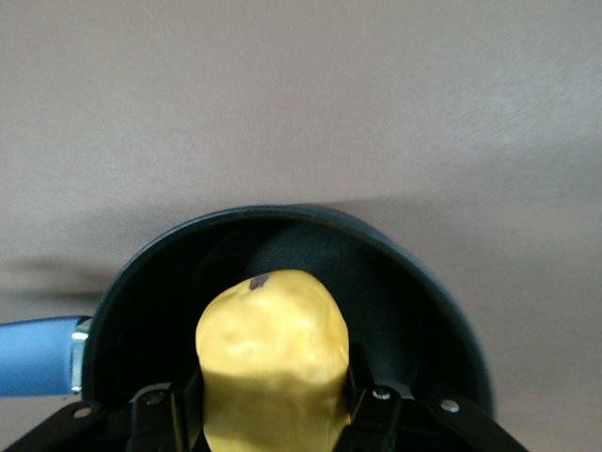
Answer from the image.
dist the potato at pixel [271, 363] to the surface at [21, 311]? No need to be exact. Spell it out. Twenty-two centimetres
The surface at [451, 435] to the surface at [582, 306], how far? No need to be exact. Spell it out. Sixteen centimetres
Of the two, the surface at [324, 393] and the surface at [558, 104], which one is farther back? The surface at [558, 104]
